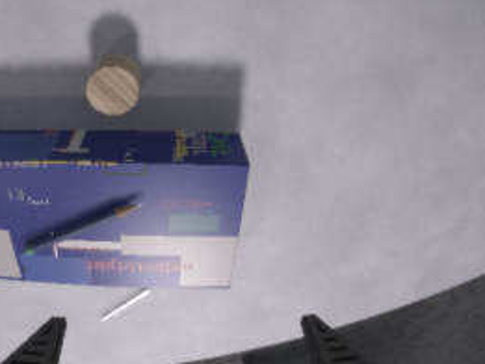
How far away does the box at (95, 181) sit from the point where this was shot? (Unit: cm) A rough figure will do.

approx. 21cm

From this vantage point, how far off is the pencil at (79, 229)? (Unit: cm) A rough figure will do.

approx. 22cm

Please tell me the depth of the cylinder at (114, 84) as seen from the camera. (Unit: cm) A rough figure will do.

approx. 20cm

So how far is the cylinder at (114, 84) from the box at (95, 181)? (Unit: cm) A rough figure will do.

approx. 5cm

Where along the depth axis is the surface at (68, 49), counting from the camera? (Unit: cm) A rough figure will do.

approx. 21cm

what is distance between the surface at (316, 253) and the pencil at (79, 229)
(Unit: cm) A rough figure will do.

approx. 19cm

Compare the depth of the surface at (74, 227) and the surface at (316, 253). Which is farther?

the surface at (316, 253)

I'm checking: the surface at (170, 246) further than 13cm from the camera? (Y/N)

Y

